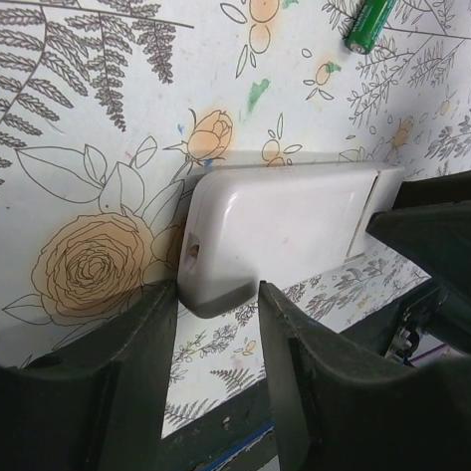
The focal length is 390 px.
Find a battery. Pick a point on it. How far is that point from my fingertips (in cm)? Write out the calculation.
Where the fingertips would meet: pixel (216, 289), depth: about 14.9 cm
Battery: pixel (370, 24), depth: about 14.5 cm
Ahead = object depth - fingertip depth = 14.5 - 14.9 = -0.4 cm
Right of the fingertips: about 5.8 cm
Down from the fingertips: about -10.0 cm
Straight-line distance = sqrt(ahead^2 + right^2 + down^2) = sqrt((-0.4)^2 + 5.8^2 + (-10.0)^2) = 11.6 cm
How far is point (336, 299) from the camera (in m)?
0.264
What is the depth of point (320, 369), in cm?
6.8
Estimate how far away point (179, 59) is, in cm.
11.0
